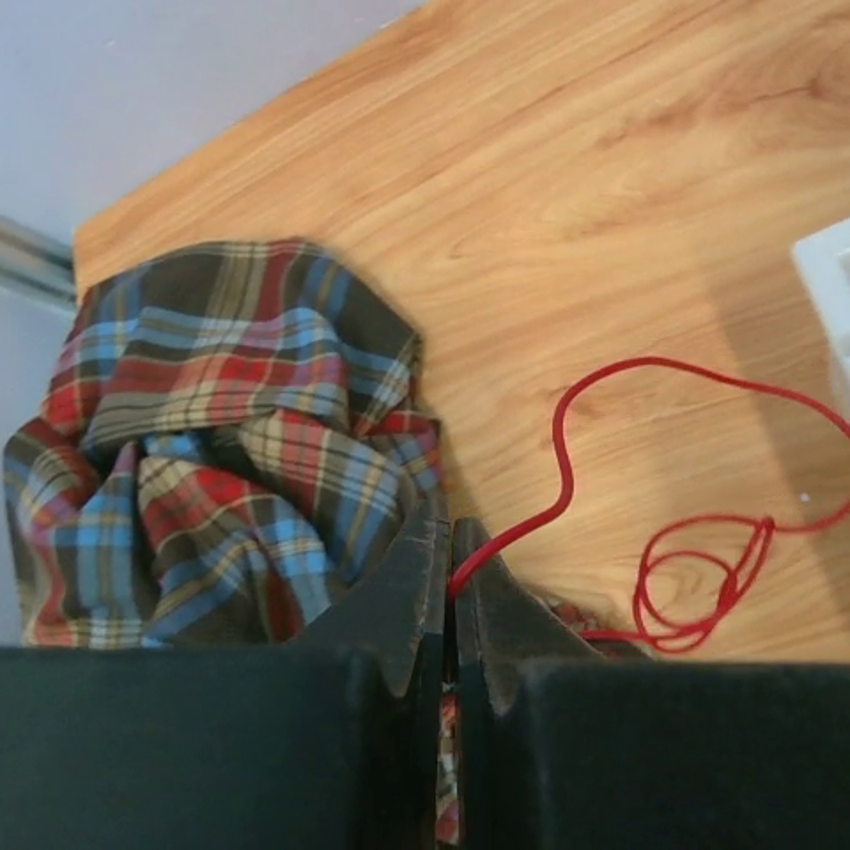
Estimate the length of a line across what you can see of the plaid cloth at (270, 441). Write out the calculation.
Physical size ≈ 18.6 cm
Edge pixels: (6, 451), (438, 435)
Apparent size = sqrt((438 - 6)^2 + (451 - 435)^2) = 432 px
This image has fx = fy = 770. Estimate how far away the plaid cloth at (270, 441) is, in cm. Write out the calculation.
Depth = focal length * physical size / apparent size = 770 * 18.6 / 432 = 33.2 cm
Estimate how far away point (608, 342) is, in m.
0.33
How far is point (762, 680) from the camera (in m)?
0.03
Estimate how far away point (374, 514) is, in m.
0.30
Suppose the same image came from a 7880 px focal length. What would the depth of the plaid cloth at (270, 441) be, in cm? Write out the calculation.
Depth = focal length * physical size / apparent size = 7880 * 18.6 / 432 = 339.3 cm
